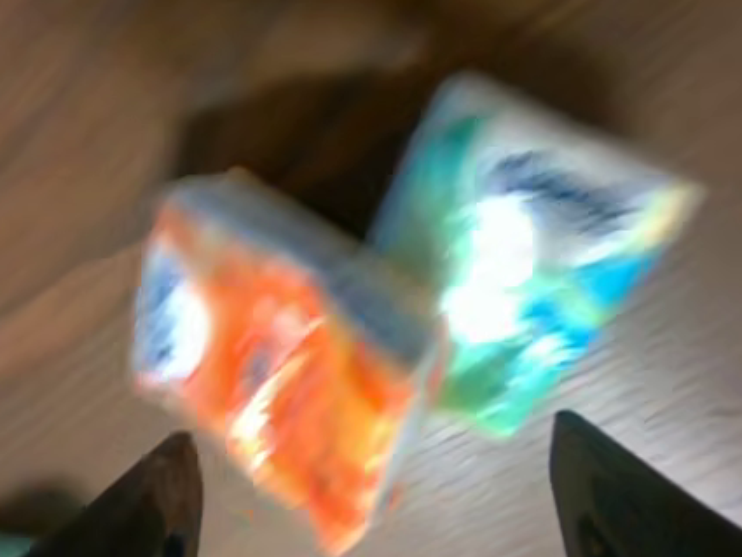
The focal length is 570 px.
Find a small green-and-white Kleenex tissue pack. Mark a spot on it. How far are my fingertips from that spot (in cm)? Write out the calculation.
Where the fingertips would meet: pixel (358, 471), depth ~ 9.5 cm
Small green-and-white Kleenex tissue pack: pixel (533, 215), depth ~ 11.2 cm
Ahead = object depth - fingertip depth = 11.2 - 9.5 = 1.7 cm
Right of the fingertips ~ 3.5 cm
Down from the fingertips ~ -4.4 cm
Total distance = sqrt(ahead**2 + right**2 + down**2) = sqrt(1.7**2 + 3.5**2 + (-4.4)**2) = 5.9 cm
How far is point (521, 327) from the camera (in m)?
0.12
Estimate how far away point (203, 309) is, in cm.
12.3
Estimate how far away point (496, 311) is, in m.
0.12
